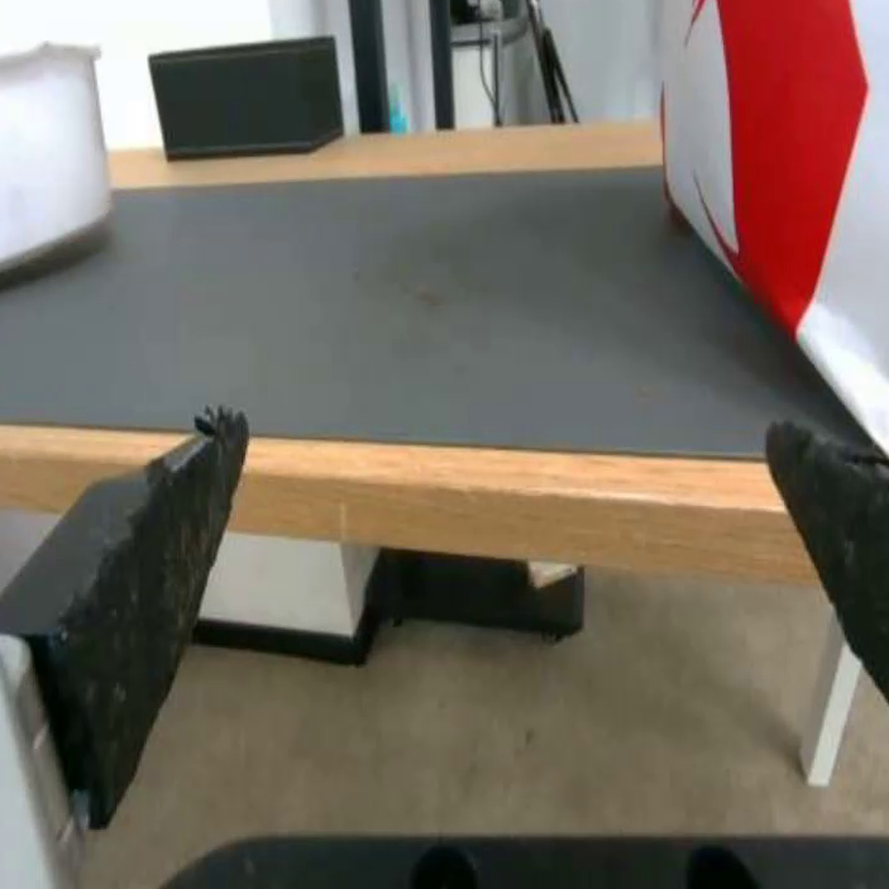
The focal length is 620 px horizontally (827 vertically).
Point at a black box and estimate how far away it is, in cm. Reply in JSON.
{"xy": [262, 98], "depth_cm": 73.8}
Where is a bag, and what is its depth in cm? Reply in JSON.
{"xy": [861, 127], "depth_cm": 18.7}
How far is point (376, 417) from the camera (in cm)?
25.3
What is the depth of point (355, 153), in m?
0.742
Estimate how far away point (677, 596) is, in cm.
136.2
